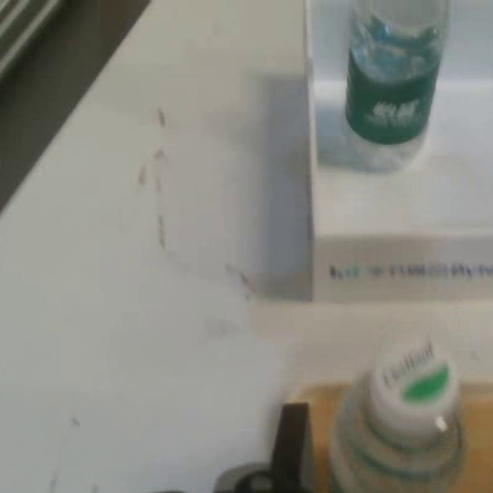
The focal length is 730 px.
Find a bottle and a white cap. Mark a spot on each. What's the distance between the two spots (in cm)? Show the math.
Bottle: pixel (399, 35), depth ~ 43.2 cm
White cap: pixel (413, 384), depth ~ 26.2 cm
Offset across the image ~ 18.3 cm
Depth offset = 43.2 - 26.2 = 17.0 cm
Straight-line distance = sqrt(offset across the image**2 + depth offset**2) = sqrt(18.3**2 + 17.0**2) = 25.0 cm
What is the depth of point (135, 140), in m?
0.541
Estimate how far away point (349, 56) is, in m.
0.465
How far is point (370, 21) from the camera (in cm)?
43.1
